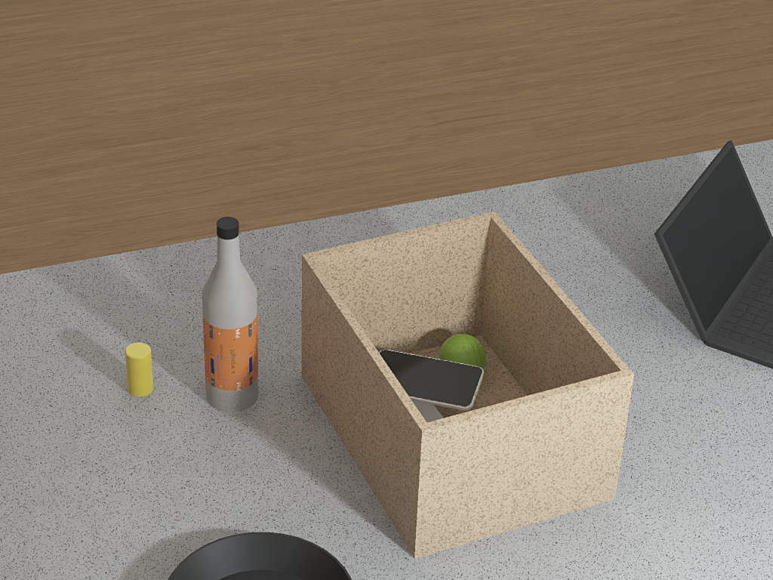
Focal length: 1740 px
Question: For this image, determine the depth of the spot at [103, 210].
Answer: Around 4.04 metres.

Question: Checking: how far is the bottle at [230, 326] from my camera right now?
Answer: Its depth is about 2.39 metres.

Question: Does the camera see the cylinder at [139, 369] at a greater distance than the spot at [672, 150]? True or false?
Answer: False

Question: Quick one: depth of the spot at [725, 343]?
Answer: The camera is 2.63 metres from the spot at [725, 343].

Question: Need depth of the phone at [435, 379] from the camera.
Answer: About 2.47 metres from the camera.

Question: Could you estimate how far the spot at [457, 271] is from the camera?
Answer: About 2.55 metres.

